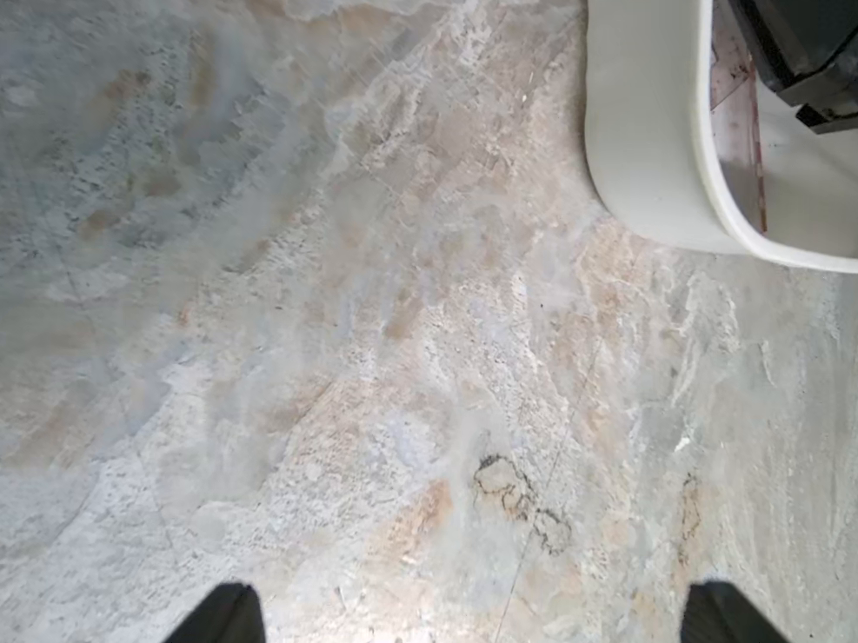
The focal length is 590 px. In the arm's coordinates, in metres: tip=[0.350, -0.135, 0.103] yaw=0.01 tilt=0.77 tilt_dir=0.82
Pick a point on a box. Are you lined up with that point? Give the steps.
Box: pixel (644, 19)
Where the gripper would land if lowered vertically: (293, 477)
Gap right in the image ~ 0.108 m
Gap up in the image ~ 0.143 m
Image right, in the arm's axes = (cos(yaw), sin(yaw)) = (cos(0.01), sin(0.01)) = (1.000, 0.010)
Image up, in the arm's axes = (-sin(yaw), cos(yaw)) = (-0.010, 1.000)
Move = gap right * image right + gap up * image up = 0.108 * (1.000, 0.010) + 0.143 * (-0.010, 1.000) = (0.107, 0.144) m
New position = tip + move = (0.350, -0.135) + (0.107, 0.144) = (0.457, 0.009) m
Length of the move = sqrt(0.107**2 + 0.144**2) = 0.179 m
Lined up (within 0.02 m)? 0.179 >= 0.02, so no
